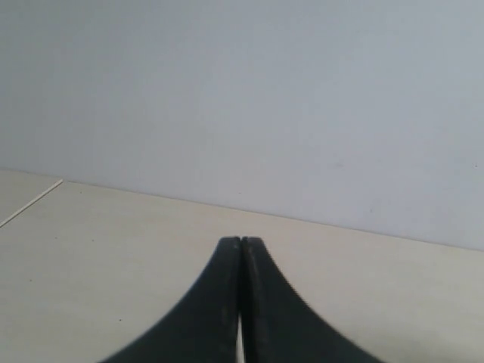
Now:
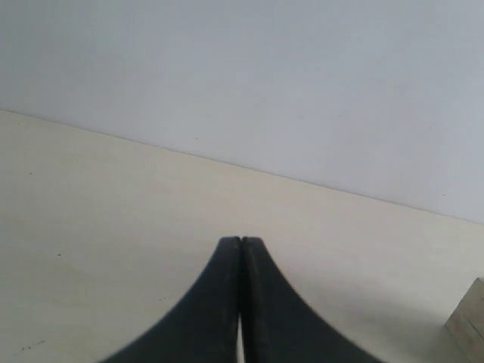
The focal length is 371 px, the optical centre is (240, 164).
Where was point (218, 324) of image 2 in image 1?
on the gripper
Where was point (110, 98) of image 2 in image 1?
[158, 162]
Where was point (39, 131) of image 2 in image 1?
[98, 198]
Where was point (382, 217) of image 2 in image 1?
[435, 261]
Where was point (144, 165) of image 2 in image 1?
[192, 223]
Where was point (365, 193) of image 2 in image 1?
[415, 236]
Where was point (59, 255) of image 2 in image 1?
[119, 320]
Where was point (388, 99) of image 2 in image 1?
[426, 141]
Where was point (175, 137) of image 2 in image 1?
[218, 193]
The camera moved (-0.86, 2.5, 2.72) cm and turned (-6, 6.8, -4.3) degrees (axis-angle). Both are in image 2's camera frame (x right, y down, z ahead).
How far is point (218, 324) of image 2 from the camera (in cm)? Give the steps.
In image 1: it moves with the camera, so can't triangulate
Depth ≈ 7.0 cm
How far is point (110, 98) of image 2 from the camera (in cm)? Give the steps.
In image 1: (158, 162)
Lens distortion: small
With the camera's turn undone = (158, 162) rotated by (6, -6.8, 4.3) degrees = (111, 114)
Parallax in y = 114 − 98 = 16 px
Pixels from centre = 114 − 164 = -50 px
Depth = (focal length × move down − pixels from centre × move ahead) / parallax = (371 × 2.5 − (-50) × 2.72) / 16 = (927.5 − (-136)) / 16 = 1063.5 / 16 = 66.5 cm
